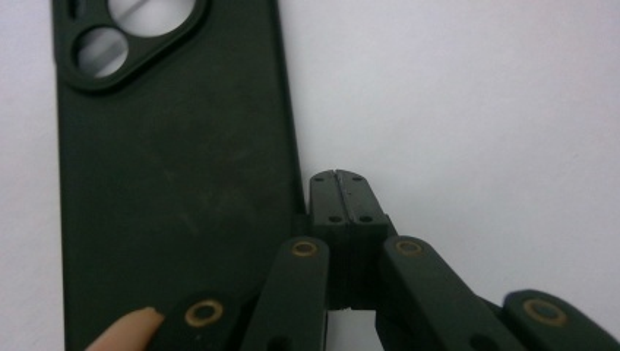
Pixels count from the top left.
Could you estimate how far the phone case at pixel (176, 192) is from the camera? 11.5 cm
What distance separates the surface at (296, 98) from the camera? 11.8 cm
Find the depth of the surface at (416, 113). 11.8 cm
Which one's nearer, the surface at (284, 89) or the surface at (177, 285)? the surface at (177, 285)
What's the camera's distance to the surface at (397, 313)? 6.6 cm
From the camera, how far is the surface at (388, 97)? 11.9 cm
